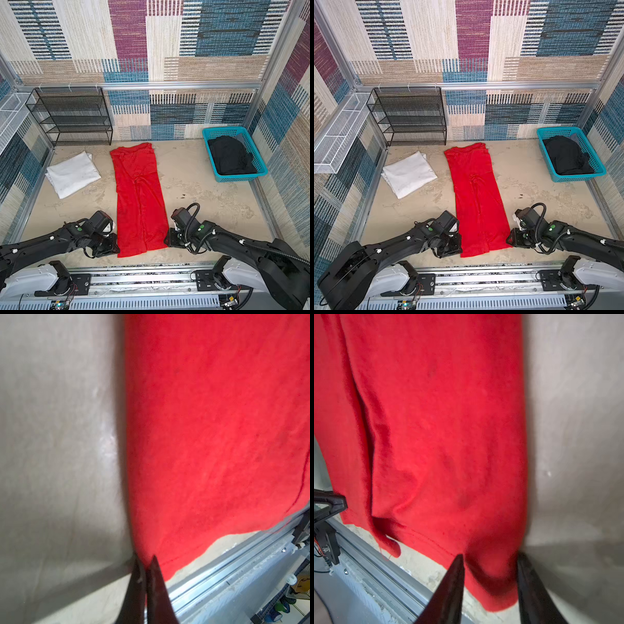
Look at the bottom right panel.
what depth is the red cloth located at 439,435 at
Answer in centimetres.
9.3
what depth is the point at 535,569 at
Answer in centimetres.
8.6
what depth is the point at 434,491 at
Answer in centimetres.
10.7
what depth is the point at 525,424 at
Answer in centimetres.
6.9
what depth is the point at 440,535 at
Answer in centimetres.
11.6
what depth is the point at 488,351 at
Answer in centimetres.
6.5
